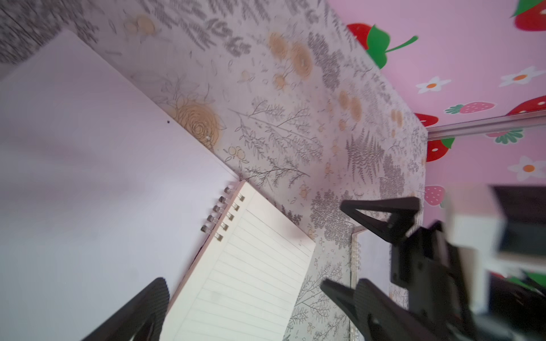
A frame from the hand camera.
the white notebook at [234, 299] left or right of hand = Left.
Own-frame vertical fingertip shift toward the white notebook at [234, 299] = Down.
